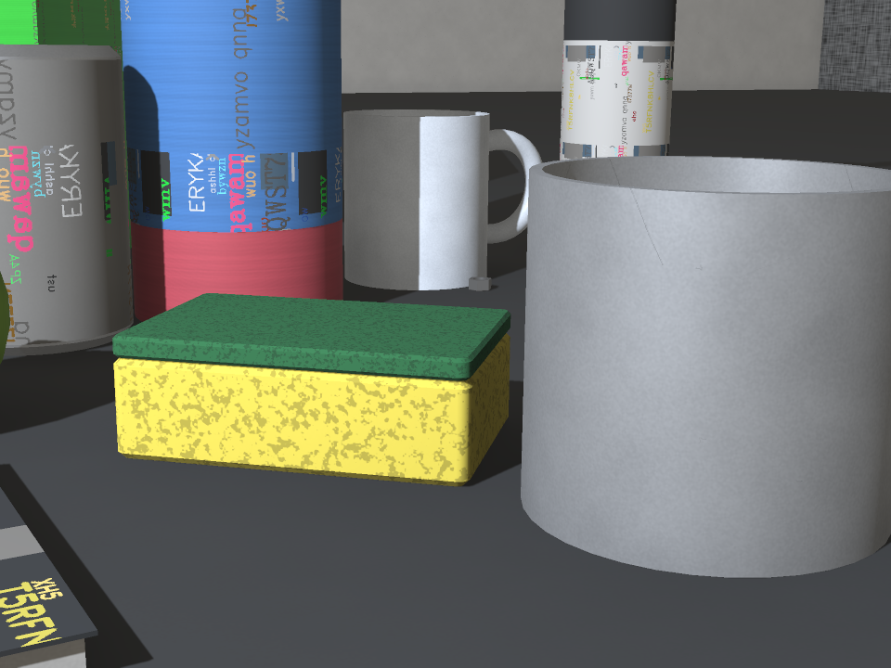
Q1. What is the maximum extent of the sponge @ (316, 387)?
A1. Taking its longest dimension, the sponge @ (316, 387) measures about 4.4 inches.

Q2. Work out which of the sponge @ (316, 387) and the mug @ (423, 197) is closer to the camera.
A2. In the comparison between the sponge @ (316, 387) and the mug @ (423, 197), the closer to the camera is the sponge.

